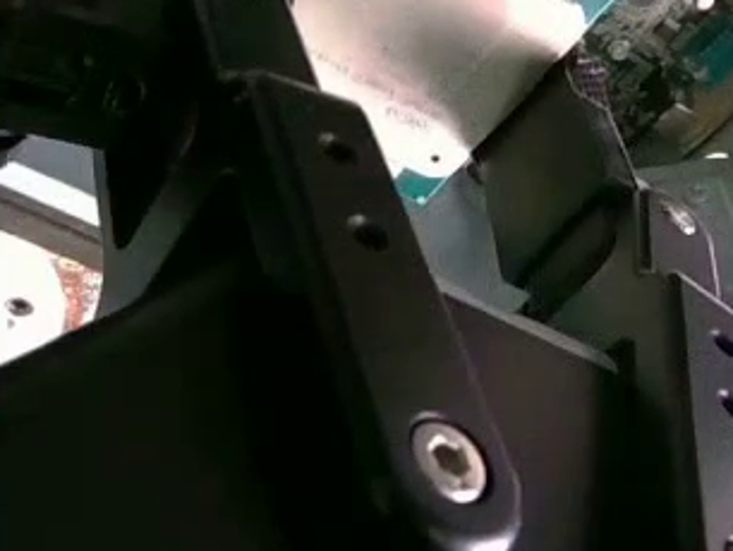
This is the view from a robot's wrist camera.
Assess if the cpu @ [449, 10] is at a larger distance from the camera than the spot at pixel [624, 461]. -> yes
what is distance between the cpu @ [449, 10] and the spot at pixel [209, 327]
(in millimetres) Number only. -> 85
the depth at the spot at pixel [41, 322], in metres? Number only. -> 0.450
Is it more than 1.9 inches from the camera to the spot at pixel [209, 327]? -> yes
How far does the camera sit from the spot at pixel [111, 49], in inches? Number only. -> 4.2
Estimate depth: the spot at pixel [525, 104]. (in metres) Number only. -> 0.155
